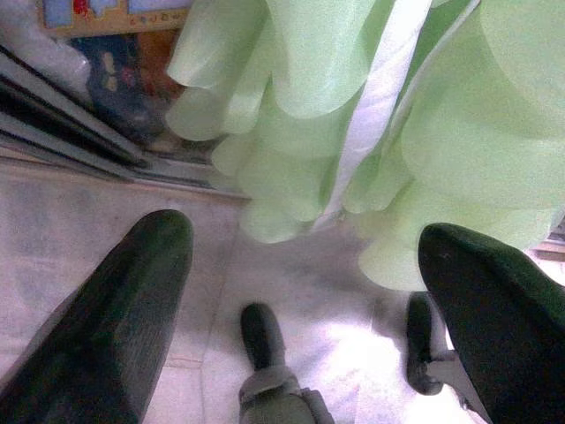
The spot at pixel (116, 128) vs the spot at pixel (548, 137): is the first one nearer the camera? Nope.
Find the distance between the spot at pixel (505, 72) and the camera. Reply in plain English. 0.135 meters from the camera.
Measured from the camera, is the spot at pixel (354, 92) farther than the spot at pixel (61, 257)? Nope.
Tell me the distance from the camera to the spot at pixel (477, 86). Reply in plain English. The spot at pixel (477, 86) sits about 0.146 meters away.
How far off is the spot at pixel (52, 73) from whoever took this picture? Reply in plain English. The spot at pixel (52, 73) sits about 0.294 meters away.
